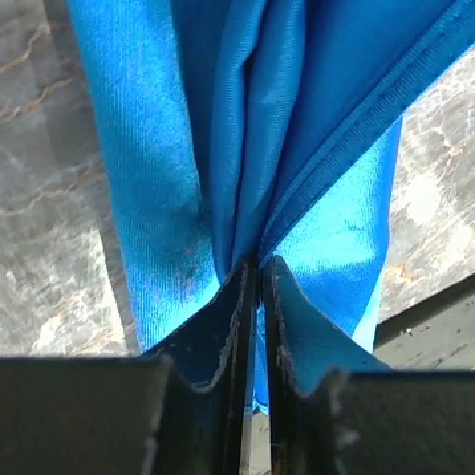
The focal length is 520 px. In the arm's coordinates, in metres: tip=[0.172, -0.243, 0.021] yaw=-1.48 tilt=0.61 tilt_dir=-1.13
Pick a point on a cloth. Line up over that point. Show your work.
Cloth: at (262, 23)
Going straight down, the gripper lands at: (232, 237)
Gap right in the picture: about 0.002 m
Gap up in the picture: about 0.069 m
Picture right, in the arm's axes = (cos(yaw), sin(yaw)) = (cos(-1.48), sin(-1.48)) = (0.091, -0.996)
Picture up, in the arm's axes = (-sin(yaw), cos(yaw)) = (0.996, 0.091)
Move = gap right * picture right + gap up * picture up = 0.002 * (0.091, -0.996) + 0.069 * (0.996, 0.091) = (0.069, 0.004) m
Goal = tip + move = (0.172, -0.243) + (0.069, 0.004) = (0.241, -0.239) m
Length of the move = sqrt(0.069^2 + 0.004^2) = 0.069 m
Lined up before the move (within 0.02 m)? 0.069 >= 0.02, so no
